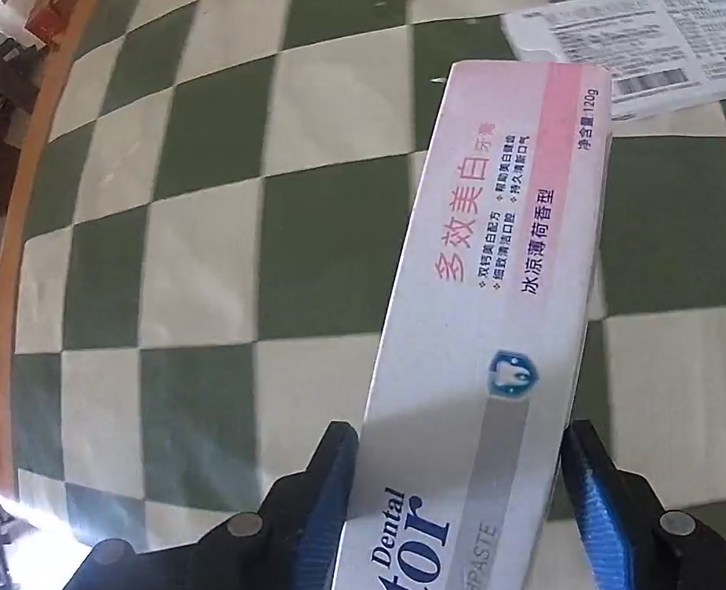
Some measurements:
which of the flattened cartons at pixel column 659, row 44 and the toothpaste box at pixel column 495, row 322 does the camera see from farther away -> My answer is the flattened cartons.
which of the point at column 619, row 332 and the point at column 560, row 169 does the camera see from farther away -> My answer is the point at column 619, row 332.
which of the point at column 471, row 540 and the point at column 114, row 533 does the camera see from farther away -> My answer is the point at column 114, row 533.
which of the point at column 688, row 332 and the point at column 548, row 5 does the camera see from farther away -> My answer is the point at column 548, row 5.
For this image, determine the depth of the point at column 206, row 363. -> That's 24.3 centimeters.
how far is it the flattened cartons at pixel column 659, row 44 to the point at column 471, row 540 -> I get 25.7 centimeters.
